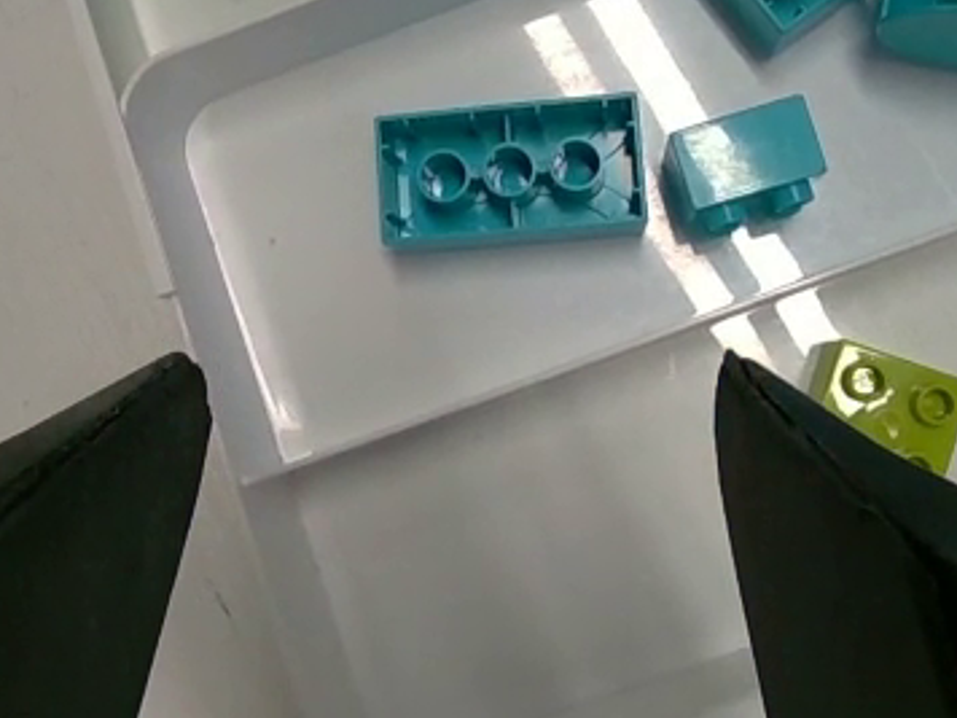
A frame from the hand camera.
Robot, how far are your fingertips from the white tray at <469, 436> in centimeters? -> The gap is 12.4 centimetres.
